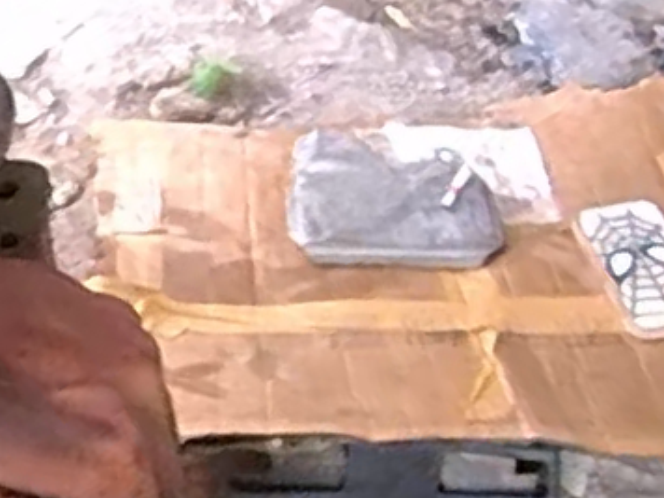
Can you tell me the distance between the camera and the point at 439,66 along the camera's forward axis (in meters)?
1.276

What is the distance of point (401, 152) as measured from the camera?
114.2 cm

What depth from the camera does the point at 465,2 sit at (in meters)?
1.360

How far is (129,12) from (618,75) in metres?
0.562

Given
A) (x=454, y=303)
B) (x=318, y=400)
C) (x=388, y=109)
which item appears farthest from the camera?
(x=388, y=109)

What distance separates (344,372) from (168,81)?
0.460 meters

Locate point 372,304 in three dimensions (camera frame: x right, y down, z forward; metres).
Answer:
(0.034, 0.048, 0.971)

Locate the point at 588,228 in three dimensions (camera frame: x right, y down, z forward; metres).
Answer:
(0.236, -0.020, 1.046)

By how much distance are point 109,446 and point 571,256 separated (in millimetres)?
758

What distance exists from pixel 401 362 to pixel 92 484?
1.991 feet

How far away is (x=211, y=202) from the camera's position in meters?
1.081

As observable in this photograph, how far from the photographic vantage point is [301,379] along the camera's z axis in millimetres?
874

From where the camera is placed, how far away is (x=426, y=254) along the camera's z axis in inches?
40.25

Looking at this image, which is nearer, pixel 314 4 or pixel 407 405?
pixel 407 405

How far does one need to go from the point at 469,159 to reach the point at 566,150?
0.096m

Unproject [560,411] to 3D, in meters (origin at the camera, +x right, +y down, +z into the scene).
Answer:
(0.173, 0.123, 0.869)

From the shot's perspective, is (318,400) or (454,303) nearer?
(318,400)

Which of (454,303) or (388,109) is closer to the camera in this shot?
(454,303)

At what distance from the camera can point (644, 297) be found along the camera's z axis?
38.02 inches

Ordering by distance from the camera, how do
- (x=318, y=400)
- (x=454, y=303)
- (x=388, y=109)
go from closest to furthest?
(x=318, y=400) → (x=454, y=303) → (x=388, y=109)

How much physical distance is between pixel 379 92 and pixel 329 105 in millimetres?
61

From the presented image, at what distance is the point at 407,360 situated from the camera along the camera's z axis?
91.1cm

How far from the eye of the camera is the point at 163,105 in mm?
1169
